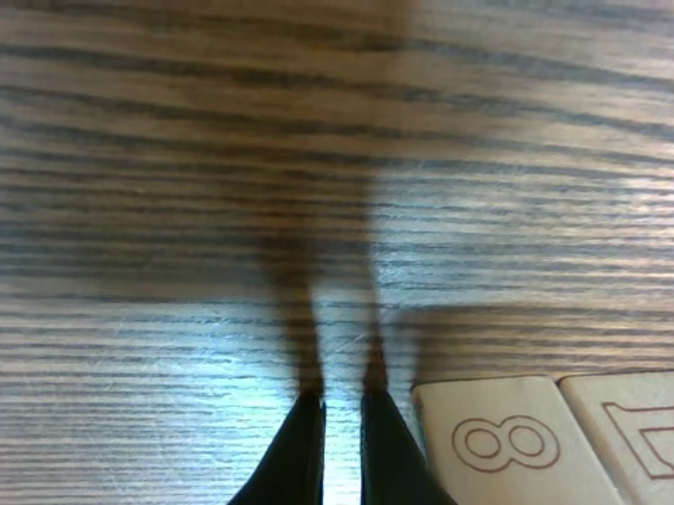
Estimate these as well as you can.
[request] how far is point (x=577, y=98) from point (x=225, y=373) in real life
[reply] approx. 0.076 metres
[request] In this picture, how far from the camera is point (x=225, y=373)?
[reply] approx. 0.089 metres
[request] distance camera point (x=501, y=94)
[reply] approx. 0.062 metres
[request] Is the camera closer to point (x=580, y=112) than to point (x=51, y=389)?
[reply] yes
